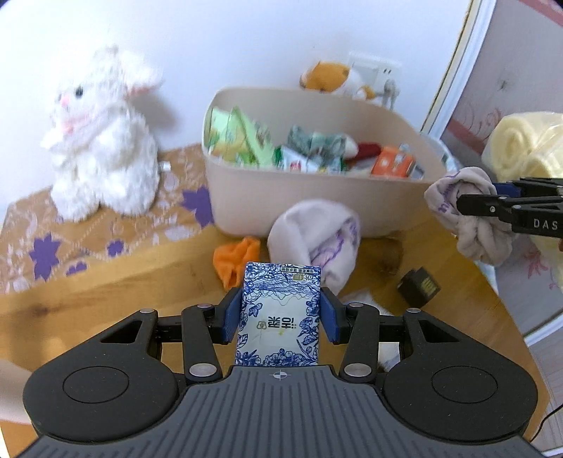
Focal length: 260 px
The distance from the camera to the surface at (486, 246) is 7.7 inches.
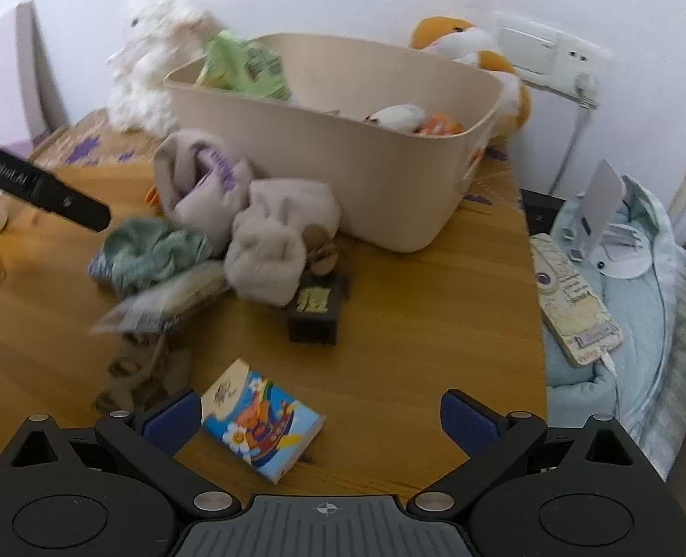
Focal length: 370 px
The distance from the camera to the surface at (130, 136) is 16.8 inches.
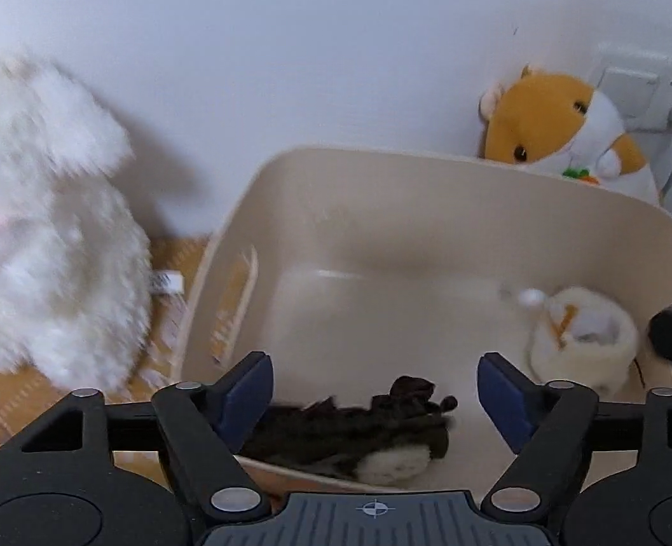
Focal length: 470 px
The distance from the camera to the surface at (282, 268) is 14.2 inches.
